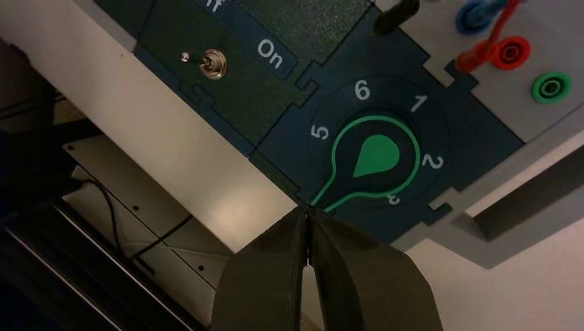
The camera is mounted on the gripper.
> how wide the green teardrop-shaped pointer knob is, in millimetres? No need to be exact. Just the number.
19
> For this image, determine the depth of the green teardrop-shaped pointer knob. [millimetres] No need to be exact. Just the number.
142
